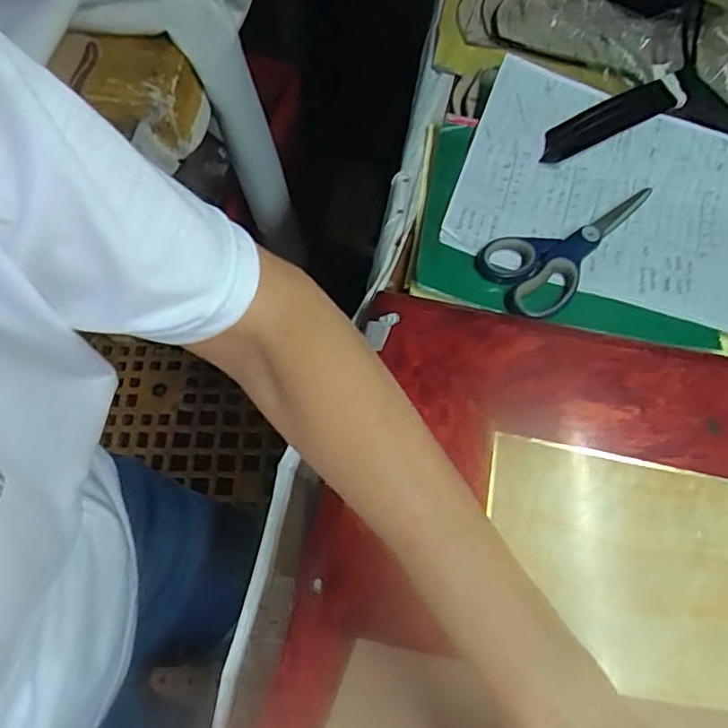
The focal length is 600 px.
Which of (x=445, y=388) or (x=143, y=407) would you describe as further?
(x=143, y=407)

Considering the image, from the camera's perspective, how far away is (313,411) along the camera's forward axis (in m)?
0.268

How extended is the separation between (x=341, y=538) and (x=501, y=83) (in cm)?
46.2

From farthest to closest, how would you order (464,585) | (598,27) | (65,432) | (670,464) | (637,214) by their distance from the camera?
(598,27), (637,214), (670,464), (65,432), (464,585)

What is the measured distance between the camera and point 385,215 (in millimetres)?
549

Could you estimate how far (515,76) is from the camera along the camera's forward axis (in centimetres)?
58.8

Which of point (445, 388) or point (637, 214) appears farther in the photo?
point (637, 214)

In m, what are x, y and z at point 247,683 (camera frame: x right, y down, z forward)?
(-0.074, 0.204, 0.383)

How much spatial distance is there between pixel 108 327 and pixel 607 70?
0.633 meters

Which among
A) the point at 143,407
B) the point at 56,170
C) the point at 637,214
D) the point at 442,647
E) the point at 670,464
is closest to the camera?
the point at 56,170

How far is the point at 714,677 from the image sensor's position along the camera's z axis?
1.112ft

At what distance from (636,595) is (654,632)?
2.1cm

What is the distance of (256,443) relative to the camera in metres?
1.104

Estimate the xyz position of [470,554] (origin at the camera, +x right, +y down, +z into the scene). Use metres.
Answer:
(0.046, 0.082, 0.259)

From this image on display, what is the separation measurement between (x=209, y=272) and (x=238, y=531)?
1.137 ft

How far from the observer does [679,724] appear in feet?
1.070

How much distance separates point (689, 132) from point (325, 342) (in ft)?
1.698

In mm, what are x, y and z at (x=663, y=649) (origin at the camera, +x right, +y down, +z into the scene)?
(171, 163, 344)

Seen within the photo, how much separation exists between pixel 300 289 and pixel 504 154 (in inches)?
13.74

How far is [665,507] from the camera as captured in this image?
387 mm

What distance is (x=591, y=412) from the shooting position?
41.7 cm

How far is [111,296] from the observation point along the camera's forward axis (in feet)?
0.753

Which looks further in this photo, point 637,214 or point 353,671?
point 637,214
